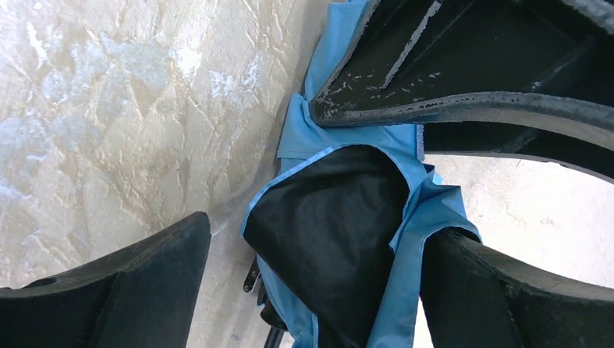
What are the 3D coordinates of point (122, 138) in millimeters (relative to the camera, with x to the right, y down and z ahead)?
(-73, -14, 136)

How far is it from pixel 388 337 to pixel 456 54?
0.09 metres

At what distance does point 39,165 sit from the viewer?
126 millimetres

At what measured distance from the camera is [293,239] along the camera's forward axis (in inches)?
4.85

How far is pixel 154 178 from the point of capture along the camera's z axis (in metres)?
0.14

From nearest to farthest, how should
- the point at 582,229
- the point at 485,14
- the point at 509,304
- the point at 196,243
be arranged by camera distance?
the point at 509,304 < the point at 485,14 < the point at 196,243 < the point at 582,229

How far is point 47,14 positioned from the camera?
11.6 cm

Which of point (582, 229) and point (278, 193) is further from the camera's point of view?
point (582, 229)

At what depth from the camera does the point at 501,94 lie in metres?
0.08

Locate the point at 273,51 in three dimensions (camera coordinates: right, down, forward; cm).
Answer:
(-1.5, -5.5, 15.3)

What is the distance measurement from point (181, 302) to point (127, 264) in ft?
0.09

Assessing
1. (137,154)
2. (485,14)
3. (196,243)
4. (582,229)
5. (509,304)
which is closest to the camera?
(509,304)

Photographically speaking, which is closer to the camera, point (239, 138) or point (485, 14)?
point (485, 14)

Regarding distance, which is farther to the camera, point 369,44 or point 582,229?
point 582,229

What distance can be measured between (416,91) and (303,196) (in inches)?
2.08

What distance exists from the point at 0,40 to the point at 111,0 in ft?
0.12

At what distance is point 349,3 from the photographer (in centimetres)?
14.0

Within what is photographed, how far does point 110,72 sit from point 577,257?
435mm

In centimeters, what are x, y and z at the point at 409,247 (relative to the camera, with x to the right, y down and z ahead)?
(3.5, 2.5, 11.6)

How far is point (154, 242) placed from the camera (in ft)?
0.34

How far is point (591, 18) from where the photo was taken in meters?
0.07

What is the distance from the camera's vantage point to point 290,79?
0.16 metres

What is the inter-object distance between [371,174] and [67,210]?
0.393 ft
